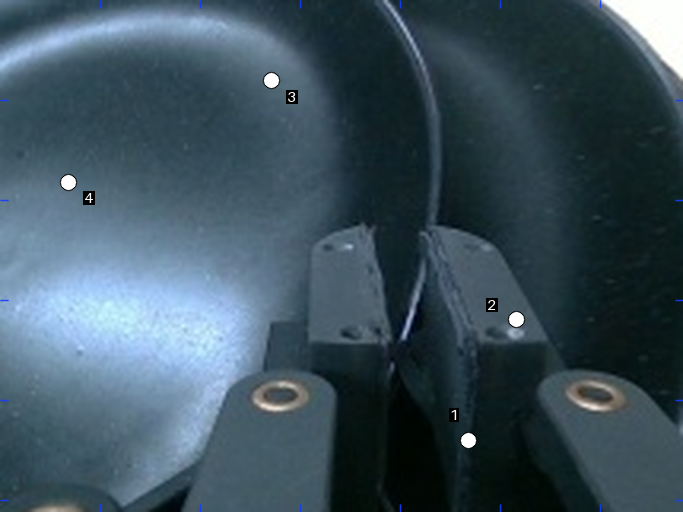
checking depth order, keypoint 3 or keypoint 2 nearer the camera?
keypoint 2

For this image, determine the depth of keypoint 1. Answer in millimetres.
roughly 77 mm

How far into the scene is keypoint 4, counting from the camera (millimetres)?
roughly 191 mm

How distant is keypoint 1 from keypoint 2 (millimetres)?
roughly 15 mm

